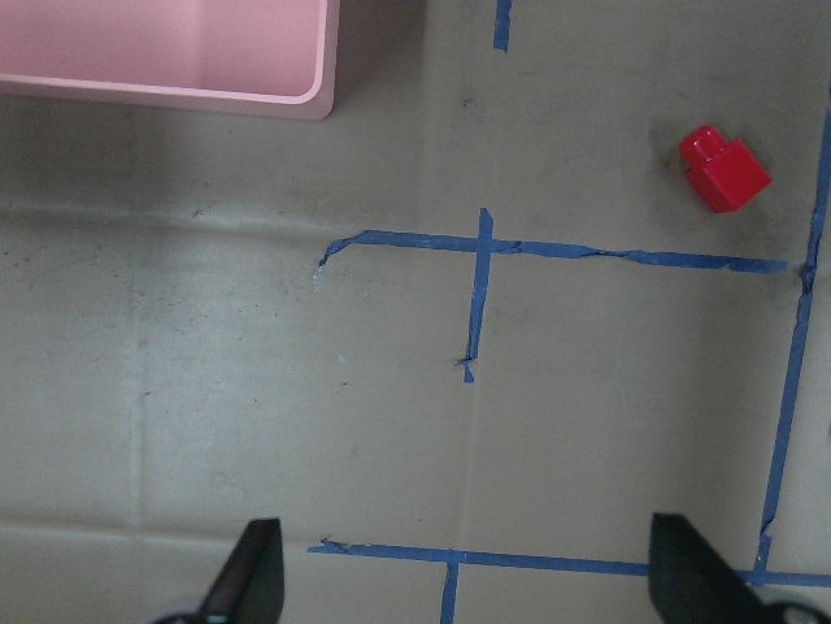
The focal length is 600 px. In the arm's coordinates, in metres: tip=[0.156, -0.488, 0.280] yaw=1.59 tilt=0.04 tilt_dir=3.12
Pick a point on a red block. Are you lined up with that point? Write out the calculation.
Red block: at (729, 176)
Spot straight below the gripper: (435, 363)
Gap right in the image ~ 0.196 m
Gap up in the image ~ 0.126 m
Image right, in the arm's axes = (cos(yaw), sin(yaw)) = (cos(1.59), sin(1.59)) = (-0.019, 1.000)
Image up, in the arm's axes = (-sin(yaw), cos(yaw)) = (-1.000, -0.019)
Move = gap right * image right + gap up * image up = 0.196 * (-0.019, 1.000) + 0.126 * (-1.000, -0.019) = (-0.130, 0.194) m
Goal = tip + move = (0.156, -0.488) + (-0.130, 0.194) = (0.026, -0.294) m
Length of the move = sqrt((-0.130)**2 + 0.194**2) = 0.234 m
Lined up (within 0.02 m)? 0.234 >= 0.02, so no
